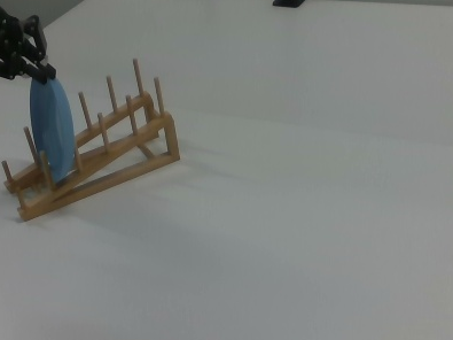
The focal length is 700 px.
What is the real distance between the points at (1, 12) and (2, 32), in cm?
3.2
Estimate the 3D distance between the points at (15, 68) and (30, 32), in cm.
7.5
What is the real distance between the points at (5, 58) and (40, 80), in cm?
7.3
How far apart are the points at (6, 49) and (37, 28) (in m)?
0.065
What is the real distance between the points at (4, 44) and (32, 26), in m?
0.054
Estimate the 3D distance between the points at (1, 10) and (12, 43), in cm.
5.1
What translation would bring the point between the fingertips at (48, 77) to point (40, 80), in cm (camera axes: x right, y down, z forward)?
-1.2, 0.6, -0.8
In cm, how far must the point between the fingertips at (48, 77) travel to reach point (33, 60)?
5.0
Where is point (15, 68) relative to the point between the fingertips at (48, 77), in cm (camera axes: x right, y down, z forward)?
-4.7, -1.2, -3.3
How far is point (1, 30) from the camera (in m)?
1.068
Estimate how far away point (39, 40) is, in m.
1.084
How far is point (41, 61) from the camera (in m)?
1.118
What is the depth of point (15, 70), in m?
1.127
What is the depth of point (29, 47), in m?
1.104
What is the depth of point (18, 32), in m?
1.074
